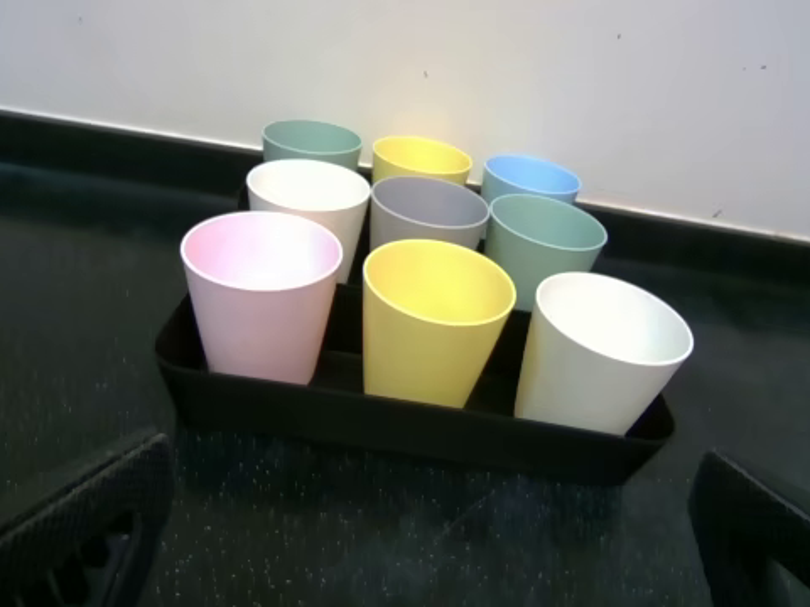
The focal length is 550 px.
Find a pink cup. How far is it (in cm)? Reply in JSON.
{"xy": [262, 290], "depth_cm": 24.8}
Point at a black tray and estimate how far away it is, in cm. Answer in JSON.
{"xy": [415, 434], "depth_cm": 28.3}
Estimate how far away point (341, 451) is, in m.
0.290
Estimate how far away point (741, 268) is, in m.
0.554
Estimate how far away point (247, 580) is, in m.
0.225
